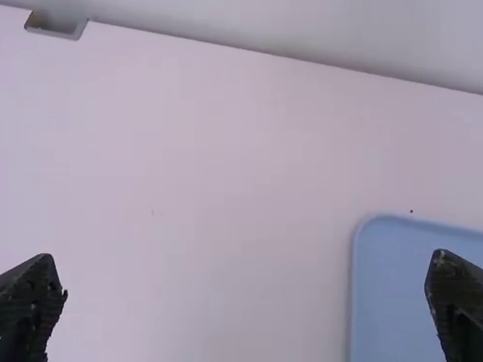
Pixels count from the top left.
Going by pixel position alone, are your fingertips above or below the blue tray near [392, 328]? Above
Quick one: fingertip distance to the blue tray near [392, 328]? Around 11.4 inches
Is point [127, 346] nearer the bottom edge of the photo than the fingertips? Yes
